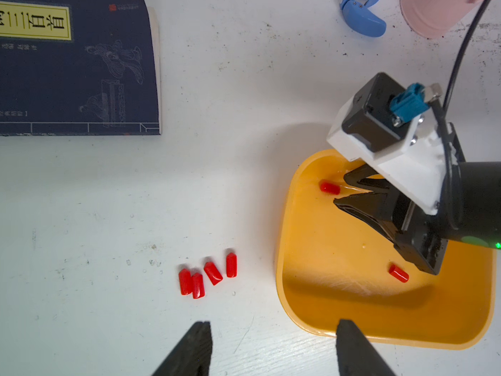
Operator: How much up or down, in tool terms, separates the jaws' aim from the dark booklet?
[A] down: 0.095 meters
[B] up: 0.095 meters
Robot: B
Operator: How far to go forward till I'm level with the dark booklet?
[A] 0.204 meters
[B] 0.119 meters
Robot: A
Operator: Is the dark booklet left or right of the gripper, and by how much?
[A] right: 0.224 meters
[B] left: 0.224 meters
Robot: B
